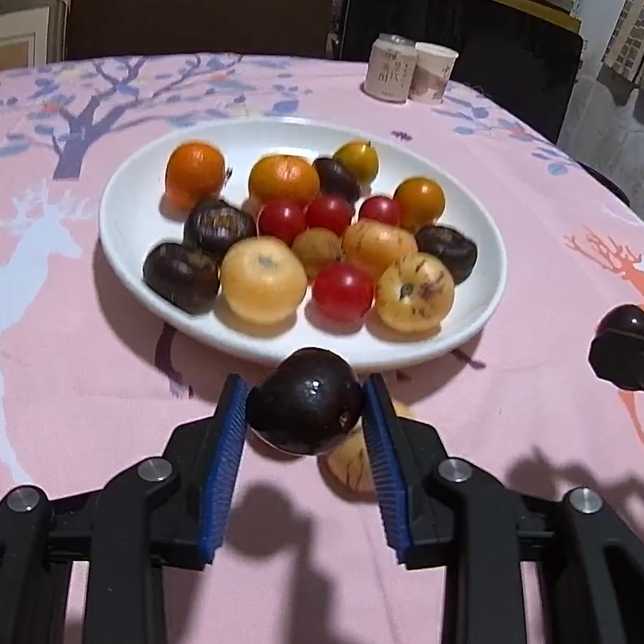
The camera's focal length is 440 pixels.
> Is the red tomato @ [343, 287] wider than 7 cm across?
No.
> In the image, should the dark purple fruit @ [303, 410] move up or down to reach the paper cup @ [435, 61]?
Up.
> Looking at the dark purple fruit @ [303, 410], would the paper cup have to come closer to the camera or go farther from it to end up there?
Closer.
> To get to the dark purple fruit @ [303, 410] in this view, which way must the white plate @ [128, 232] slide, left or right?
Right.
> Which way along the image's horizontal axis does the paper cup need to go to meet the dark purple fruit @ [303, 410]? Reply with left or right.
Left.
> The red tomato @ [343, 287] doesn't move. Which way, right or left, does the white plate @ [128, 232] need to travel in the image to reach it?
Right.
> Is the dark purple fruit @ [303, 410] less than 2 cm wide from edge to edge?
No.
